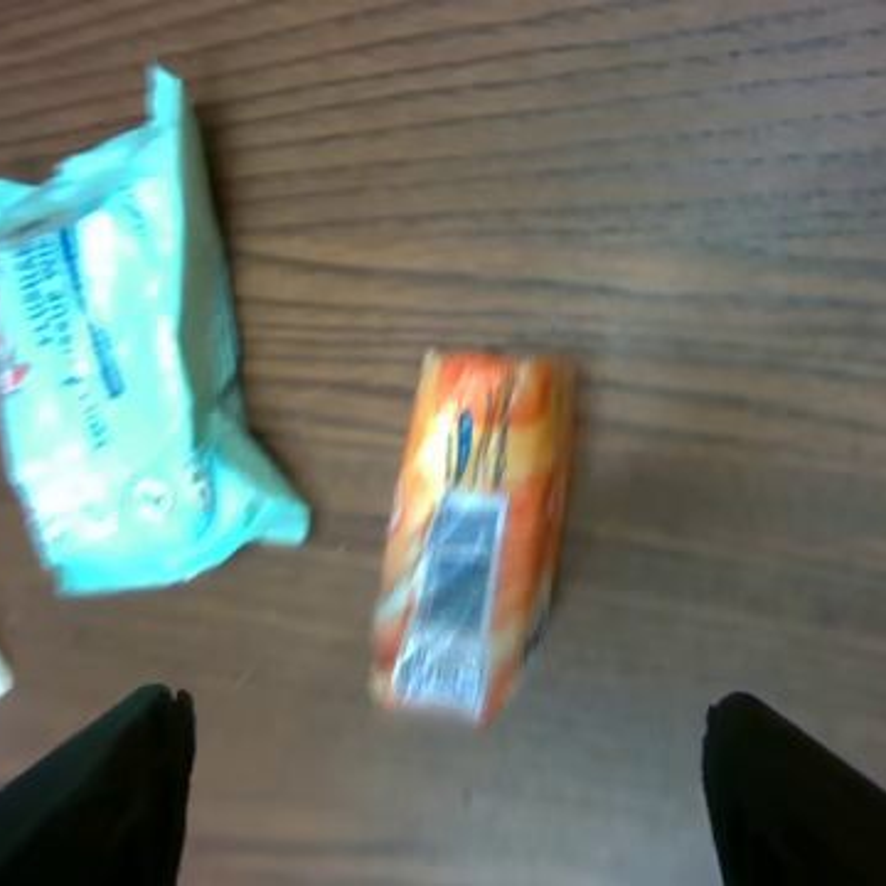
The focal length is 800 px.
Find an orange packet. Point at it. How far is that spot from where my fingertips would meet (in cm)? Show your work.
Where the fingertips would meet: pixel (463, 733), depth ~ 9.5 cm
Orange packet: pixel (486, 463), depth ~ 15.3 cm
Ahead = object depth - fingertip depth = 15.3 - 9.5 = 5.8 cm
Right of the fingertips ~ 0.4 cm
Down from the fingertips ~ -3.0 cm
Distance = sqrt(ahead**2 + right**2 + down**2) = sqrt(5.8**2 + 0.4**2 + (-3.0)**2) = 6.5 cm
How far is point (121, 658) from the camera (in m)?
0.24
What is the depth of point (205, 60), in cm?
21.8
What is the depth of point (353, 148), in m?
0.21
